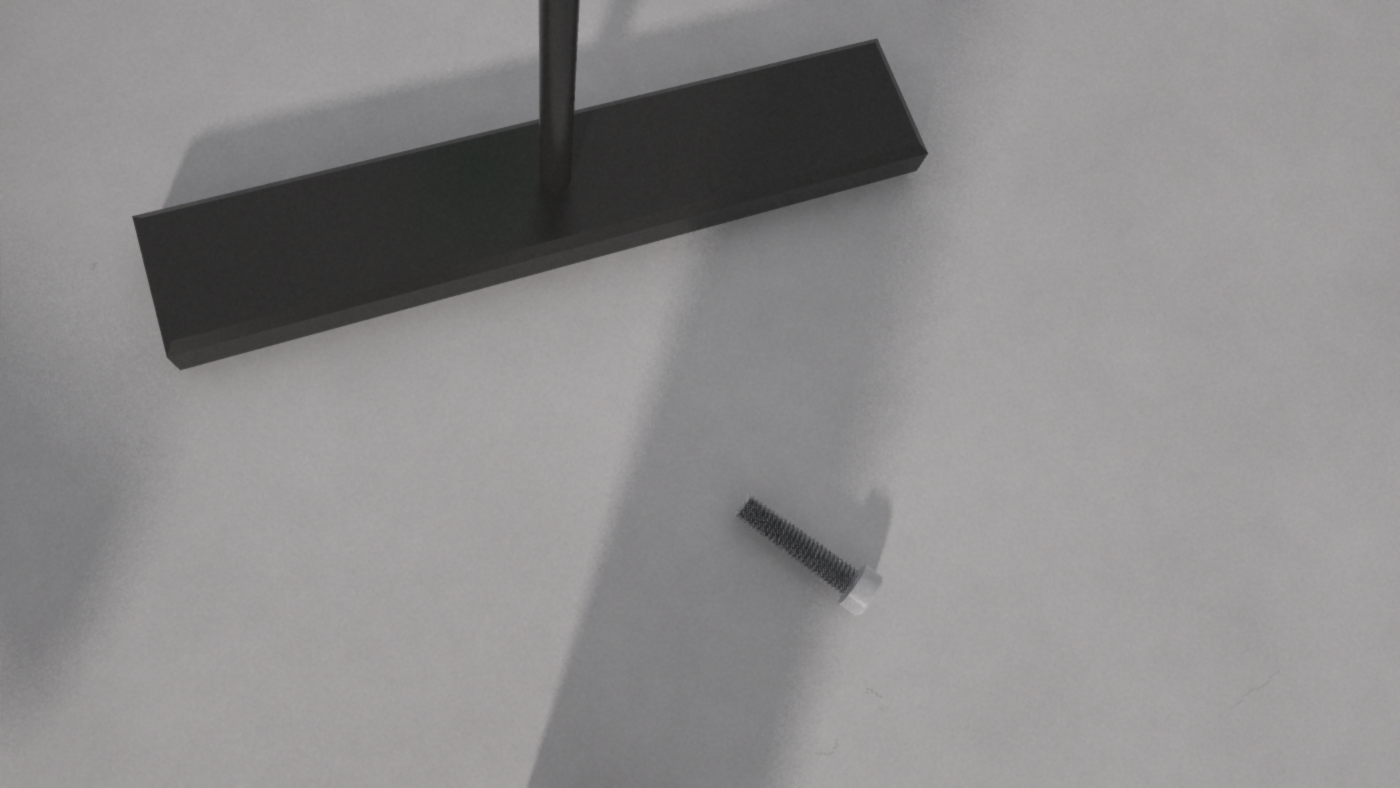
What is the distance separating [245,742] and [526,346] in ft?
0.296

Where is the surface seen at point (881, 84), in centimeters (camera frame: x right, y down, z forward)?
(4.0, -6.8, 24.2)

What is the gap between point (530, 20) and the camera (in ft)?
0.815

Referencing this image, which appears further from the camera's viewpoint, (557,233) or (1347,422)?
(1347,422)

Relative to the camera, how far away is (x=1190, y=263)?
253mm

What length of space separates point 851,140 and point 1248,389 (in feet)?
0.344

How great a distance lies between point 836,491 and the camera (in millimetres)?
226

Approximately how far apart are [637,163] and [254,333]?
8.2 centimetres

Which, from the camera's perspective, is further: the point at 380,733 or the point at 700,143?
the point at 700,143

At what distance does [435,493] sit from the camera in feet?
0.705

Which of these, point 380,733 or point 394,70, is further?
point 394,70

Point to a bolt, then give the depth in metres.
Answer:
(815,557), 0.215 metres

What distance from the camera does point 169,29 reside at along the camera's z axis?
236 mm

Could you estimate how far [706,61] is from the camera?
25.2 centimetres

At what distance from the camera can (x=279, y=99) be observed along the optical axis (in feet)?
0.770

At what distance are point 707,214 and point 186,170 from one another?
108 mm

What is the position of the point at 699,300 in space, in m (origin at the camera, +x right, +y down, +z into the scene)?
(0.000, -0.020, 0.234)

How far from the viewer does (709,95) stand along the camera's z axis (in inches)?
9.26
